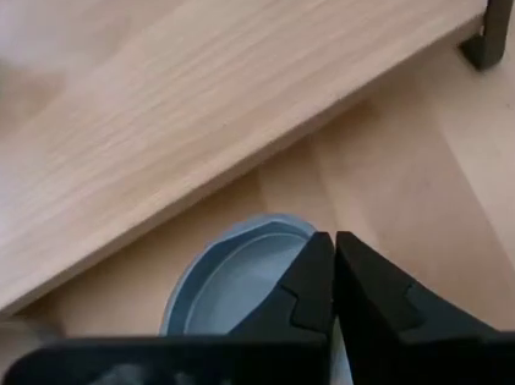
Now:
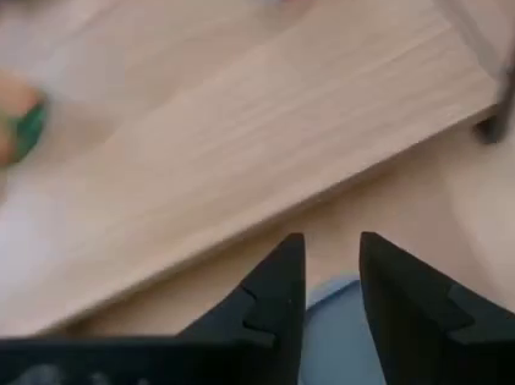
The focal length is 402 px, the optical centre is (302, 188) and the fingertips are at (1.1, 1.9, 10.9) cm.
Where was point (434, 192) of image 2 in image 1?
[422, 127]
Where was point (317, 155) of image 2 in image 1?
[282, 89]
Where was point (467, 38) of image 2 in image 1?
out of view
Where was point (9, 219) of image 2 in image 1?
out of view
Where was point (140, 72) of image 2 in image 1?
[87, 21]
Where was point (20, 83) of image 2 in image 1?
out of view
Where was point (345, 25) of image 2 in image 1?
out of view
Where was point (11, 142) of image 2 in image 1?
out of view
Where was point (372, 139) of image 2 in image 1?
[344, 67]
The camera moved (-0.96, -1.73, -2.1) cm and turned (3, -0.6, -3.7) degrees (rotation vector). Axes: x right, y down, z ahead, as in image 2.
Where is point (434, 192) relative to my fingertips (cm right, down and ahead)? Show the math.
Match in image 1: (422, 127)
Lens distortion: small
With the camera's turn undone = (422, 127) rotated by (-3, 0.6, 3.7) degrees = (429, 156)
Shift in y = 156 - 192 = -36 px
Pixels from centre = 156 - 188 = -32 px
Depth = (focal length × move down - pixels from centre × move ahead) / shift = (402 × (-1.73) - (-32) × (-2.1)) / (-36) = (-695.46 - 67.2) / (-36) = -762.66 / (-36) = 21.2 cm
Right of the camera = (x - centre x) × depth / focal length = (434 - 302) × 21.2 / 402 = 7.0 cm
Down from the camera = (y - centre y) × depth / focal length = (192 - 188) × 21.2 / 402 = 0.2 cm
Offset = (right, down, depth) - fingertips = (7.0, 0.2, 21.2) - (1.1, 1.9, 10.9) = (5.9, -1.7, 10.3) cm
Is that point where the fingertips would close? no
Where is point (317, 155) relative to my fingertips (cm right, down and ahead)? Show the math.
Match in image 1: (282, 89)
Lens distortion: small
With the camera's turn undone = (282, 89) rotated by (-3, 0.6, 3.7) degrees = (292, 110)
Shift in y = 110 - 155 = -45 px
Pixels from centre = 110 - 188 = -78 px
Depth = (focal length × move down - pixels from centre × move ahead) / shift = (402 × (-1.73) - (-78) × (-2.1)) / (-45) = (-695.46 - 163.8) / (-45) = -859.26 / (-45) = 19.1 cm
Right of the camera = (x - centre x) × depth / focal length = (317 - 302) × 19.1 / 402 = 0.7 cm
Down from the camera = (y - centre y) × depth / focal length = (155 - 188) × 19.1 / 402 = -1.6 cm
Offset = (right, down, depth) - fingertips = (0.7, -1.6, 19.1) - (1.1, 1.9, 10.9) = (-0.4, -3.5, 8.2) cm
Is that point where the fingertips would close? no
